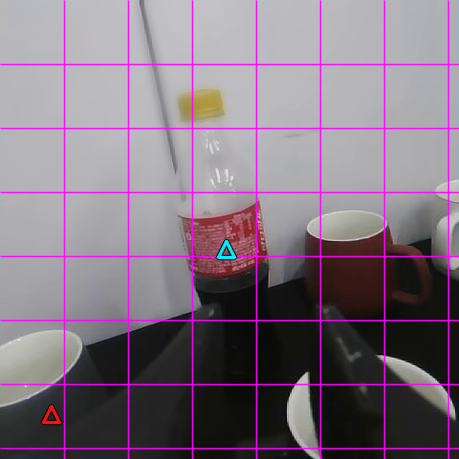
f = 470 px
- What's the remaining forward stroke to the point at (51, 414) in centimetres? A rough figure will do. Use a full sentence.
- Ignoring sideways offset, the point at (51, 414) is ahead of the fingertips along the gripper's pointing direction by 12 centimeters.
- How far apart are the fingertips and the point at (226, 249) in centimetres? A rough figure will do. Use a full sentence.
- From the fingertips, the distance to the point at (226, 249) comes to 20 centimeters.
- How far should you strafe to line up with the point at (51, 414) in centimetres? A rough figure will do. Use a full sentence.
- In the left-right direction, the point at (51, 414) is displaced from the claw by 12 centimeters left.
